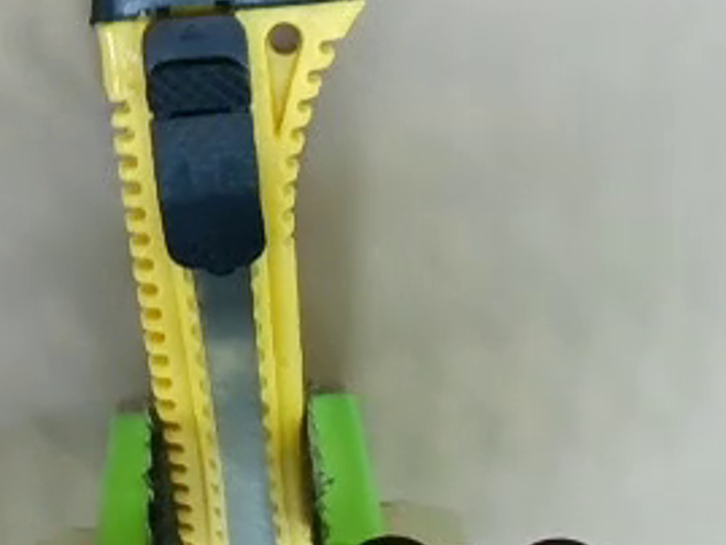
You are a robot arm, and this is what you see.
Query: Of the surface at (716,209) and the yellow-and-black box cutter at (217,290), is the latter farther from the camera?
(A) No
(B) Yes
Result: (A)
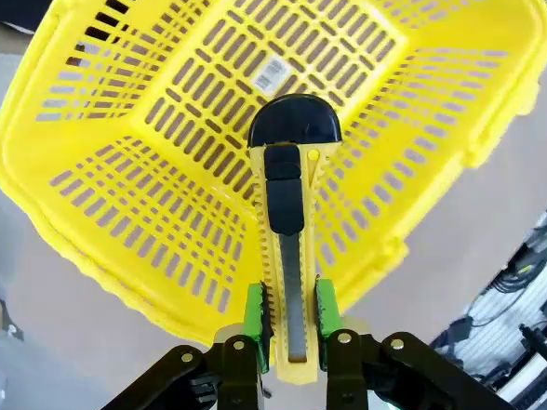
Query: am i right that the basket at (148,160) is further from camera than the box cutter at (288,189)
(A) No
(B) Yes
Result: (B)
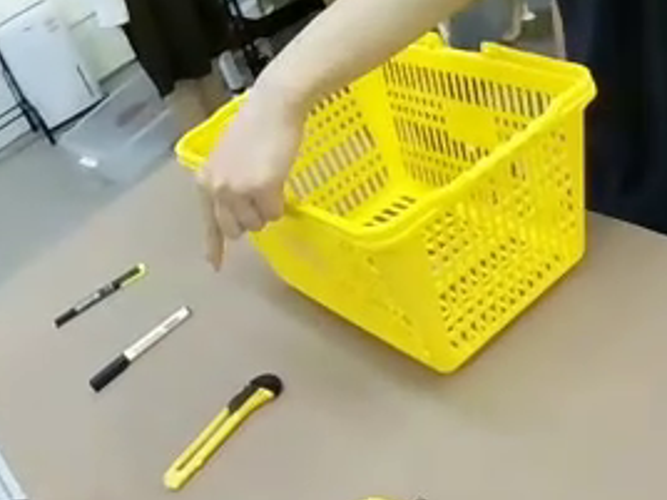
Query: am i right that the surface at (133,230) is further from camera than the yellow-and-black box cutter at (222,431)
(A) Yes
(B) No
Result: (A)
